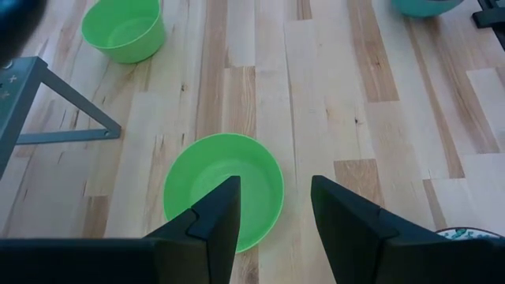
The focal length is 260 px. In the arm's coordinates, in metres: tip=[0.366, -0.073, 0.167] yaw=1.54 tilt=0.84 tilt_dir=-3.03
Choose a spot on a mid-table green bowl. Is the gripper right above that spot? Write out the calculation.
Mid-table green bowl: pixel (257, 184)
Going straight down, the gripper lands at: (291, 240)
Offset right in the picture ≈ -0.034 m
Offset up in the picture ≈ 0.058 m
Picture right, in the arm's axes = (cos(yaw), sin(yaw)) = (cos(1.54), sin(1.54)) = (0.031, 1.000)
Picture up, in the arm's axes = (-sin(yaw), cos(yaw)) = (-1.000, 0.031)
Move = offset right × picture right + offset up × picture up = -0.034 × (0.031, 1.000) + 0.058 × (-1.000, 0.031) = (-0.059, -0.032) m
New position = tip + move = (0.366, -0.073) + (-0.059, -0.032) = (0.307, -0.105) m
Distance to move = √((-0.059)² + (-0.032)²) = 0.067 m
Lined up (within 0.02 m)? 0.067 ≥ 0.02, so no
